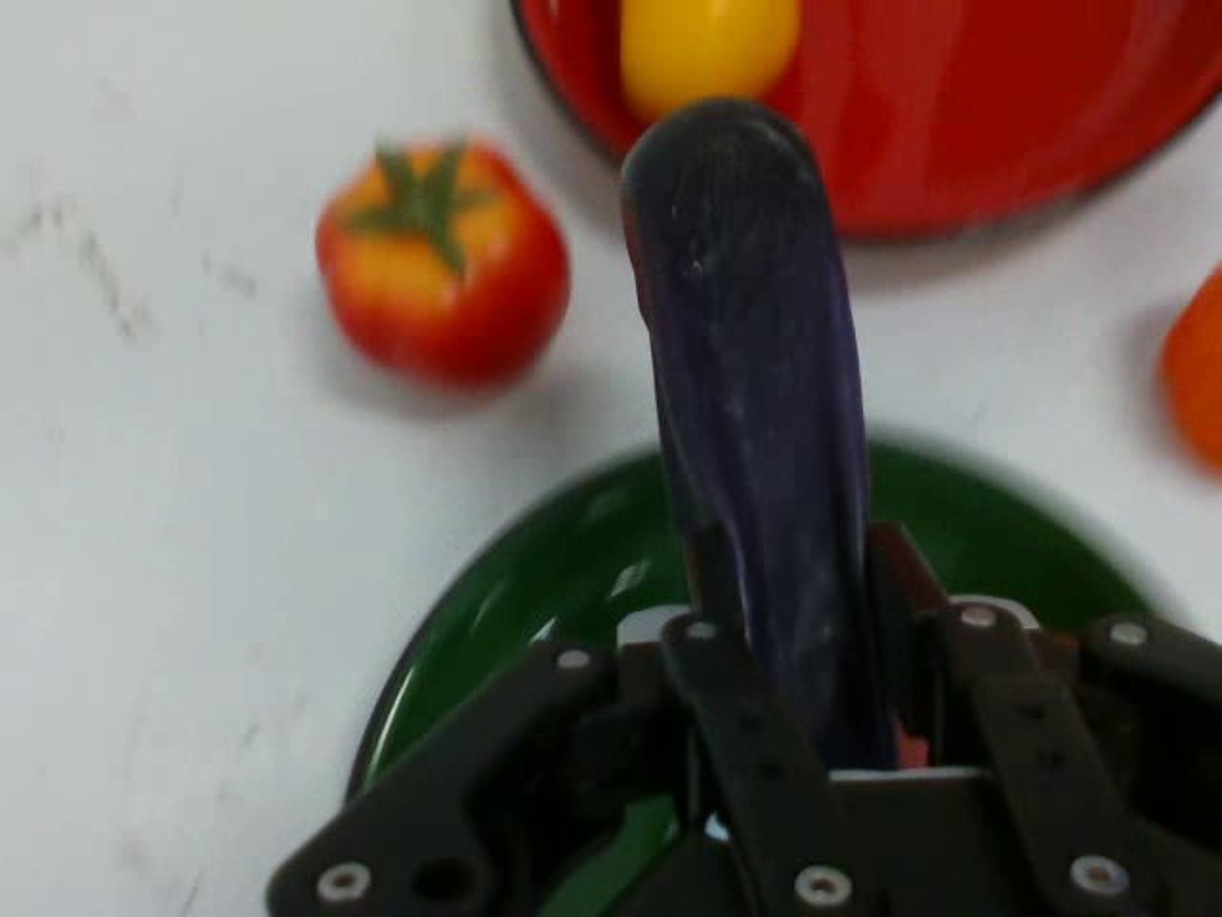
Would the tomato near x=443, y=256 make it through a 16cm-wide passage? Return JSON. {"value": true}
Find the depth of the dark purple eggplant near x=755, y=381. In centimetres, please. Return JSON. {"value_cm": 18.4}
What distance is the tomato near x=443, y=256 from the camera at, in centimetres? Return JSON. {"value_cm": 29.4}
